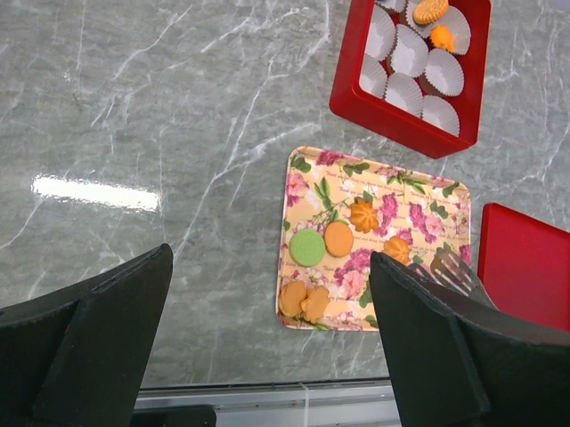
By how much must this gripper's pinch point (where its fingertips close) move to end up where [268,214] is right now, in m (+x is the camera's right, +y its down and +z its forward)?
(-0.012, -0.019, 0.259)

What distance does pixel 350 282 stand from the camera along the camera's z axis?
433 mm

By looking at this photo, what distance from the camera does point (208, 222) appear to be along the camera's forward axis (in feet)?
1.249

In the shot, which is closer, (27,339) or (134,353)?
(27,339)

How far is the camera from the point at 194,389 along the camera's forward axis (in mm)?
355

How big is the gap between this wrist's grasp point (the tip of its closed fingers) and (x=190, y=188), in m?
0.252

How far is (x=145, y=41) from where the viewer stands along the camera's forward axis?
1.240 ft

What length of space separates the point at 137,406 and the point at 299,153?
1.042ft

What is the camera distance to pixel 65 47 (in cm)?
34.7

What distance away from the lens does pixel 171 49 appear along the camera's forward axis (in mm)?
388

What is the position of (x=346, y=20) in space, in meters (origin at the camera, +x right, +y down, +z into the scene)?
(0.089, -0.275, 0.488)

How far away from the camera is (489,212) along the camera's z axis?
0.539 meters

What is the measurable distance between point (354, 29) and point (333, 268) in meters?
0.310

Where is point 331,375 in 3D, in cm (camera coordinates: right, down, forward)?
(5.7, 19.1, 41.4)

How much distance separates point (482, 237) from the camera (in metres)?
0.535

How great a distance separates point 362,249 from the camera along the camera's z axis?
0.445 metres

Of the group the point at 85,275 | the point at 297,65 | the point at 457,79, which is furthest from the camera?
the point at 457,79

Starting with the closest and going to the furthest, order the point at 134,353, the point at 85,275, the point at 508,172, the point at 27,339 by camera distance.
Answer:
the point at 27,339 → the point at 134,353 → the point at 85,275 → the point at 508,172

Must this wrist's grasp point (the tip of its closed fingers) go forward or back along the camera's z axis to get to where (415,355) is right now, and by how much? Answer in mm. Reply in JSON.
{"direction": "back", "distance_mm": 51}

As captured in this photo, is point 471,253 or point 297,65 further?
point 471,253

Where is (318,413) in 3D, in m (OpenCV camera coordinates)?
(0.040, 0.229, 0.401)

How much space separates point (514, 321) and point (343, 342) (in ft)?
1.215

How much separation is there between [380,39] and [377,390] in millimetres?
471

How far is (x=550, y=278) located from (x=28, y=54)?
793mm

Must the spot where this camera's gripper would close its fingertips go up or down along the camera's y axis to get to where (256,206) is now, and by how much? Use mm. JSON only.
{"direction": "up", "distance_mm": 28}

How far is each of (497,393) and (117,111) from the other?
1.279ft

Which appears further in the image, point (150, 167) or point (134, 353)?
point (150, 167)
